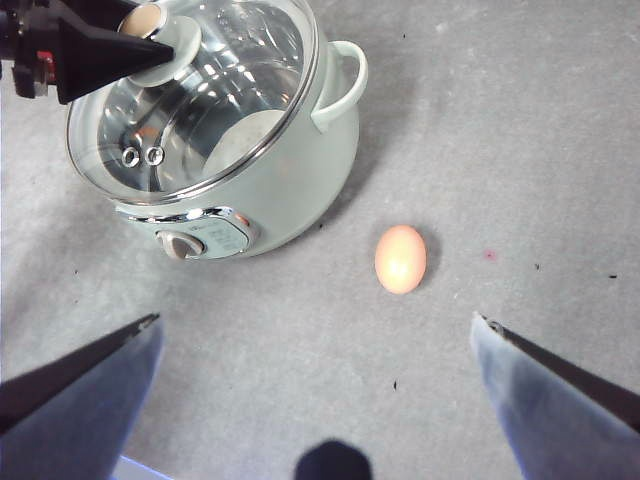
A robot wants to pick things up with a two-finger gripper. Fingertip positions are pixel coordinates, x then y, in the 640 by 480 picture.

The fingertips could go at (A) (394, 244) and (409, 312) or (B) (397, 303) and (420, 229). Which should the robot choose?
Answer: B

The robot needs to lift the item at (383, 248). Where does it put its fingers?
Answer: [[367, 266], [440, 261]]

